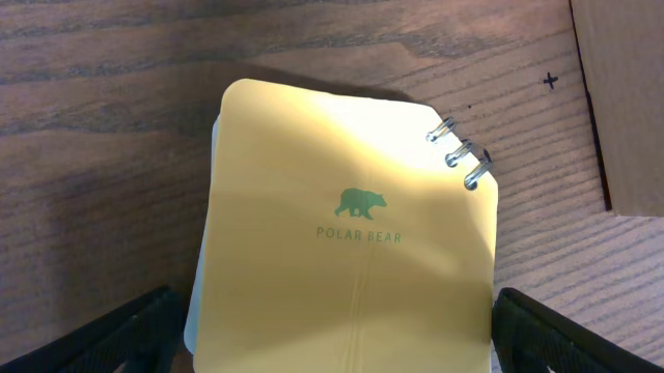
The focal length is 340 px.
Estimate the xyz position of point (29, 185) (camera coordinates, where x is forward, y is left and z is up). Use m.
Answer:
(0.096, 0.088, 0.000)

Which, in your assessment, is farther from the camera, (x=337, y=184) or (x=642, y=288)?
(x=642, y=288)

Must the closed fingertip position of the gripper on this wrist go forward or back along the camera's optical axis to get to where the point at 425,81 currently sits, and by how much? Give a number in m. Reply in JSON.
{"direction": "forward", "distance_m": 0.019}

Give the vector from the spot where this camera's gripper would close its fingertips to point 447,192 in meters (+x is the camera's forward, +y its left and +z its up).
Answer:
(0.002, -0.034, 0.032)

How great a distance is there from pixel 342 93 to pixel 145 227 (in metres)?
0.07

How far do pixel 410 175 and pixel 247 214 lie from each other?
0.05m

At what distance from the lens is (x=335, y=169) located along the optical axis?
9.2cm

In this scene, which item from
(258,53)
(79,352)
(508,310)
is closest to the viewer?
(79,352)

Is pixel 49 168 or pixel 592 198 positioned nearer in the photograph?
pixel 49 168

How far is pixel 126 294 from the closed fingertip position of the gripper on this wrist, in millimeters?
60

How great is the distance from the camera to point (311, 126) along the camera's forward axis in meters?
0.09

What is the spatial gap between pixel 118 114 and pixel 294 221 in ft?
0.21

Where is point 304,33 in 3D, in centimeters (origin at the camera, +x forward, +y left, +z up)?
(11.0, 1.0, 5.0)

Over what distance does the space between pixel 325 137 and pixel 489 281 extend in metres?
0.06

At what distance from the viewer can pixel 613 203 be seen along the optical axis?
0.12 metres

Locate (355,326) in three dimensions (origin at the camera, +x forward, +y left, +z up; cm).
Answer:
(8.9, -0.6, -3.7)

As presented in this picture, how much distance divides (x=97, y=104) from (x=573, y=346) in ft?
0.44

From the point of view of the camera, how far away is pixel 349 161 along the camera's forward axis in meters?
0.09

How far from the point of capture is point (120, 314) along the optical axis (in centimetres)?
7.4

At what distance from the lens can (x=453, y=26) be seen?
118 mm

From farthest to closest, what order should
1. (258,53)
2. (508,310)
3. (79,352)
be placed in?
(258,53)
(508,310)
(79,352)

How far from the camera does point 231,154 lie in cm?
8.8

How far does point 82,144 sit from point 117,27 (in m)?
0.04

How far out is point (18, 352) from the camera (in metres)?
0.09

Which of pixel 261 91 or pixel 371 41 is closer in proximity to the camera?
pixel 261 91

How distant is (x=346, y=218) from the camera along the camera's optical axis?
91 millimetres

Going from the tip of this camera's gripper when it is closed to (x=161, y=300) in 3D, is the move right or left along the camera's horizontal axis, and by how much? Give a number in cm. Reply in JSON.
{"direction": "left", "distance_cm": 4.3}
